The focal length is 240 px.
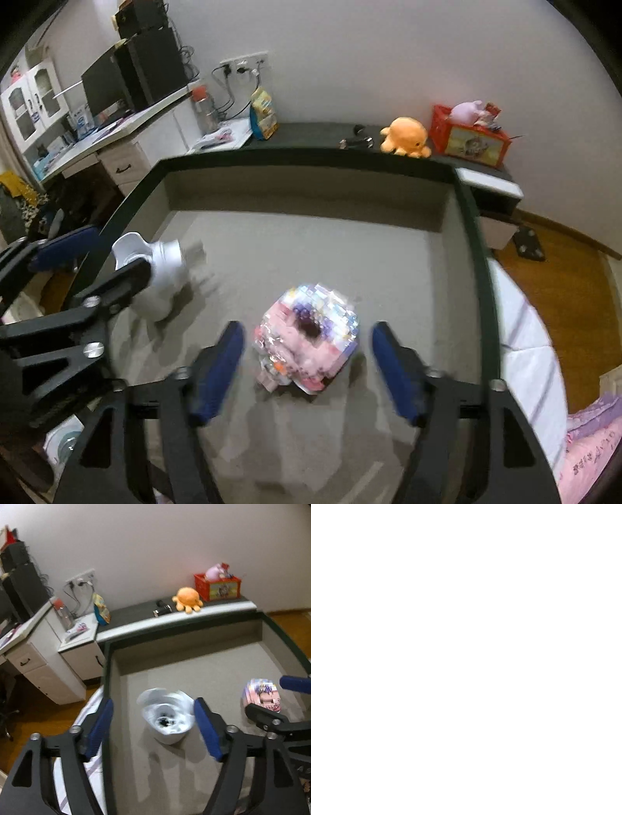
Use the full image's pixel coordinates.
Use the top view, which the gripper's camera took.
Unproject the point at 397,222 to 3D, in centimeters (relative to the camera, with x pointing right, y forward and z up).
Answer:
(7.5, 18.4, 3.6)

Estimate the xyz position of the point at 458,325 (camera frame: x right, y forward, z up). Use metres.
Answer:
(0.085, 0.111, -0.033)

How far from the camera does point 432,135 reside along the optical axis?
81.6 centimetres

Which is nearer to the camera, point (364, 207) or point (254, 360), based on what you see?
point (254, 360)

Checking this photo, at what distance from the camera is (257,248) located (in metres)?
0.186

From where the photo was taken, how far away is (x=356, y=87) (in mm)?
805

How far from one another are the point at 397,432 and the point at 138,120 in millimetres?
1046

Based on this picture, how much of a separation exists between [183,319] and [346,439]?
135 millimetres

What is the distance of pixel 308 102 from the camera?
3.007ft

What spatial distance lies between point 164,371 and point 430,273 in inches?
7.89

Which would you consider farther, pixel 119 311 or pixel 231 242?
pixel 231 242

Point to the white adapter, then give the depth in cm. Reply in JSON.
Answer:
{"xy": [165, 279], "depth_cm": 13.3}

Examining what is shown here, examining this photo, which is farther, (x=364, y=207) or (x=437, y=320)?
(x=364, y=207)

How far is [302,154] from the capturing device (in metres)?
0.173

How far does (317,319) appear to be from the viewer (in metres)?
0.118

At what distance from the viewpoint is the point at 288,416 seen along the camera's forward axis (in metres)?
0.115

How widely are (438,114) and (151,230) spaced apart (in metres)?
1.050

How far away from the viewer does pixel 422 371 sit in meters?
0.072
